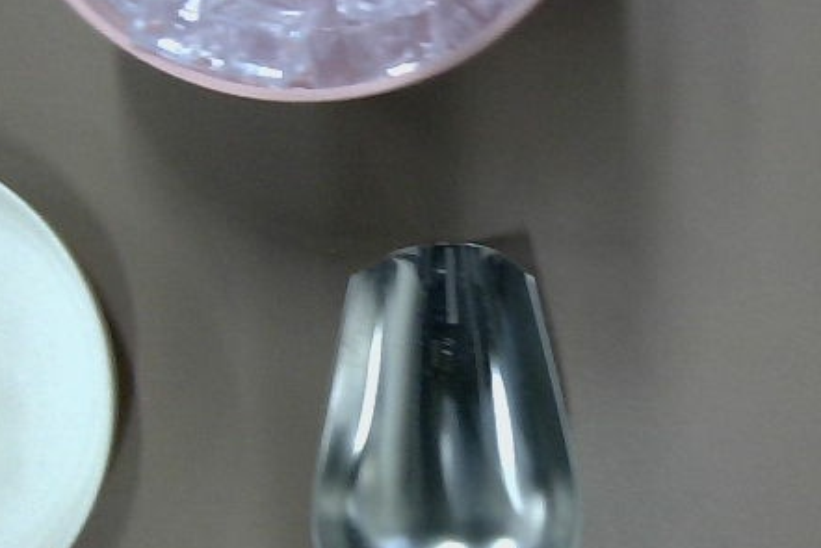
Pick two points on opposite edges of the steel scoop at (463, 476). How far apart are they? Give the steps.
Real span ≈ 9.7 cm
Edge pixels: (316, 476), (574, 476)
Apparent span = 574 - 316 = 258 px
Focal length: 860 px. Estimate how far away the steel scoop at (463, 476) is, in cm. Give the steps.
Distance = focal length · real span / apparent span = 860 · 9.7 / 258 = 32.3 cm
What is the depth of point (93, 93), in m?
0.35
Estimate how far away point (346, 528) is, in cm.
31.2
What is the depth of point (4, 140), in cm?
35.7
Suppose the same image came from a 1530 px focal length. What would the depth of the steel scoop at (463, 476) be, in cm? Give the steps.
Distance = focal length · real span / apparent span = 1530 · 9.7 / 258 = 57.5 cm
